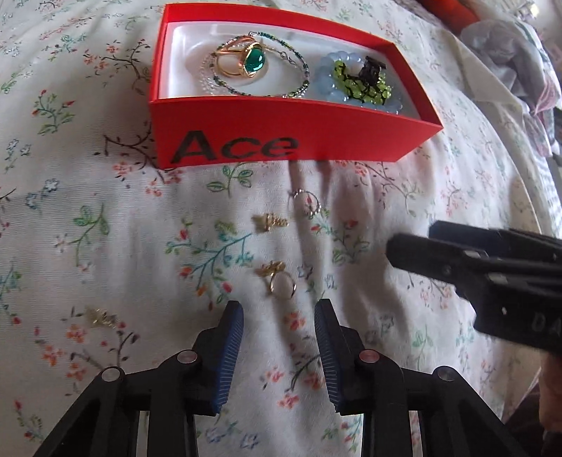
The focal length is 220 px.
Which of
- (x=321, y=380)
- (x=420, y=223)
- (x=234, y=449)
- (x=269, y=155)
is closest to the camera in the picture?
(x=234, y=449)

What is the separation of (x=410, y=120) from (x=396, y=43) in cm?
33.9

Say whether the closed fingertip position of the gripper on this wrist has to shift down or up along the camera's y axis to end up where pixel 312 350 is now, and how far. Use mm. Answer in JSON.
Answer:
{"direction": "down", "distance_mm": 28}

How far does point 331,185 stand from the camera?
0.549 ft

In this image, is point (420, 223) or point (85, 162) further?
point (420, 223)

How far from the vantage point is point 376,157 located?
17.7 cm

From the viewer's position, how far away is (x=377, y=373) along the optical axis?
0.212ft

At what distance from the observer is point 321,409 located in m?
0.118

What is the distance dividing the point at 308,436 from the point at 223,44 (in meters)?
0.234

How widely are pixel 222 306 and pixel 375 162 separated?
0.493 feet

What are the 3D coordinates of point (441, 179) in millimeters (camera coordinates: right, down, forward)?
(153, -55, 207)

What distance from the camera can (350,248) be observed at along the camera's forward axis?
0.527 feet

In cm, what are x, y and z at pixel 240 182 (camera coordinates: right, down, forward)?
(-2.4, -3.1, 14.3)

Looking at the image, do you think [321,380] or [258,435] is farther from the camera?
[321,380]

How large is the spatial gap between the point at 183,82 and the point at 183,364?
129mm

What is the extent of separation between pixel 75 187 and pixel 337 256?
0.523 ft

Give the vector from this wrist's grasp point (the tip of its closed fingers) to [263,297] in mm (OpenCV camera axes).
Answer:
(-9, -3, 1)

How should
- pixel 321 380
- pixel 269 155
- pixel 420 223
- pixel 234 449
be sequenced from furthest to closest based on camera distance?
pixel 420 223 → pixel 269 155 → pixel 321 380 → pixel 234 449

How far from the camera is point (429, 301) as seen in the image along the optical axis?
0.160m

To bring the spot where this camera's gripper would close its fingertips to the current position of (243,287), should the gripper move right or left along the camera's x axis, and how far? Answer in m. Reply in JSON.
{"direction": "left", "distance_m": 0.019}

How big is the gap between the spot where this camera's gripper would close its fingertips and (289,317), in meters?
0.010

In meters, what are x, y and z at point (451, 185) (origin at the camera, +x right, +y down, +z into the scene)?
(0.172, -0.052, 0.216)

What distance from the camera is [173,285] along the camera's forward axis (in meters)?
0.117

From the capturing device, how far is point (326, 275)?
0.150 metres

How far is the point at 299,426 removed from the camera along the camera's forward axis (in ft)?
0.364

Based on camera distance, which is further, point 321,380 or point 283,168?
point 283,168

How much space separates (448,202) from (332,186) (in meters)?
0.132
